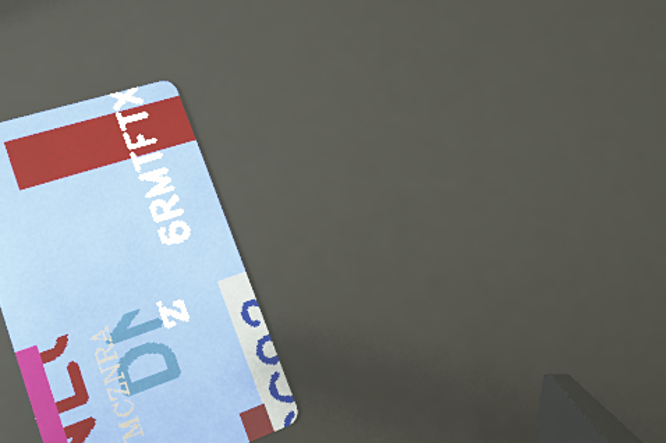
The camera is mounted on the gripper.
> Is the card inside 3.2 cm of the manipulator's finger tips?
No
> Distance the end effector must still advance to come level with pixel 148,109? In cm, please.
8.1 cm
> Tell me the sideways offset of pixel 148,109 relative to the end effector. In cm, please.
Left by 1.5 cm
> Which direction, up or down in its own view, must the hand go to point right at pixel 148,109?
Up
